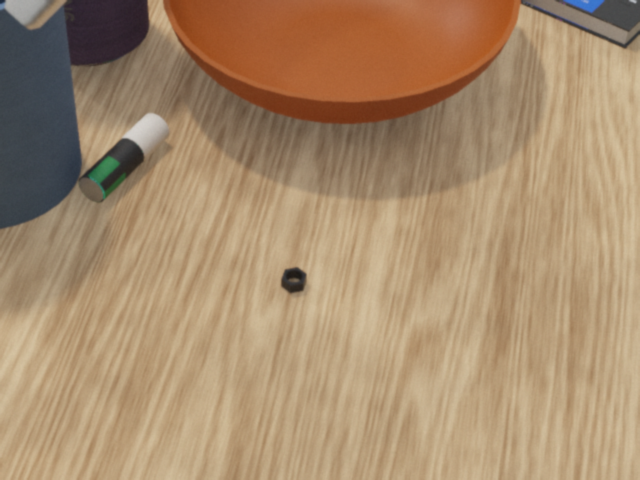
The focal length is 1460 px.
What's the 3D distance the battery @ column 123, row 158 to the nut @ column 294, row 275, in cm? -> 9.6
What's the range from the camera to the battery @ column 123, row 158, in cm? -> 64.0
Estimate how far from the lens point column 367, row 41 is. Answer in cm. -> 71.9
How far does the nut @ column 294, row 275 lie from the point of view of this shot, in cm? -> 60.9
Give me the range from the camera to point column 252, row 410. Answer in cm. -> 56.0
Estimate depth: point column 73, row 7. Answer in cm. -> 67.4
At what distance from the camera does point column 238, row 381 appear, in cm? -> 57.0
Is point column 367, row 118 or is point column 557, row 441 the farther one from the camera? -> point column 367, row 118
